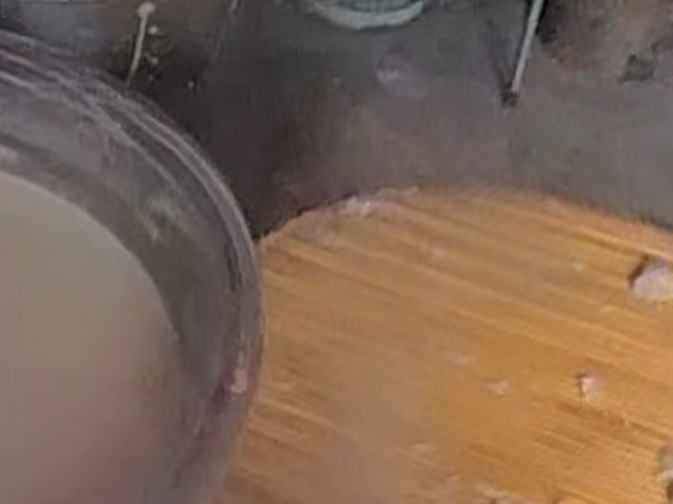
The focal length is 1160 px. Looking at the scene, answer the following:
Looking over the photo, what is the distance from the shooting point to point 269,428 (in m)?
0.887

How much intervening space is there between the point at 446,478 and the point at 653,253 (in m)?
0.328

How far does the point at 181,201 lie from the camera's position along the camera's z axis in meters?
0.859

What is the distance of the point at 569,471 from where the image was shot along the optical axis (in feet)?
2.928

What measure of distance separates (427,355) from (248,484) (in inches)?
7.30

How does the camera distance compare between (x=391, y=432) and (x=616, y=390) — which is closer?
(x=391, y=432)

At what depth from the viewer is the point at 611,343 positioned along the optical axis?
3.293 feet

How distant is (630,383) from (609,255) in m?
0.135

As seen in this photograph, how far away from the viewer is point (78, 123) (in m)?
0.888

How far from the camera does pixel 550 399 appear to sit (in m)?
0.957

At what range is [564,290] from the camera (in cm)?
103.6

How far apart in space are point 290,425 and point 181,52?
0.341m

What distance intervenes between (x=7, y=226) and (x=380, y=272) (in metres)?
0.315

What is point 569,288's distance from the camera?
103.8 cm

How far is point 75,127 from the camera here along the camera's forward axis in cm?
89.1

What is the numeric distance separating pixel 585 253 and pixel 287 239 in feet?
0.859

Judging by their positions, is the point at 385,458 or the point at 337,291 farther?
the point at 337,291

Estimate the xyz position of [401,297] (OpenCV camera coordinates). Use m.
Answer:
(0.050, 0.037, 0.977)

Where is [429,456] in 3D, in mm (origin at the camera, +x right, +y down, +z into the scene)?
(65, 151, 873)

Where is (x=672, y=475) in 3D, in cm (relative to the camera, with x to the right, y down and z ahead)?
(24.2, 16.6, 90.8)

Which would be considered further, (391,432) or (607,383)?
(607,383)
